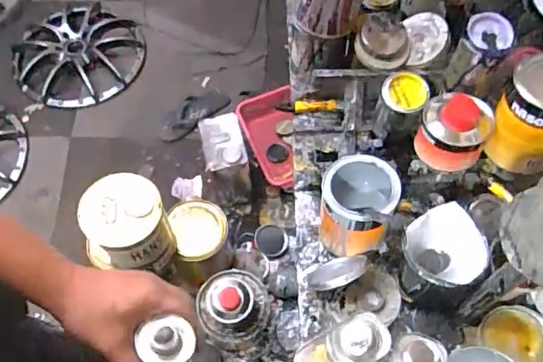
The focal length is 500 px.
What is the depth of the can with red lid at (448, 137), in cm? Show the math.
Edge pixels: (416, 131), (492, 131)
Physical size ≈ 11.6 cm
Size in the image = 492 − 416 = 76 px
Depth = focal length × physical size / size in the image = 500 × 11.6 / 76 = 76.3 cm
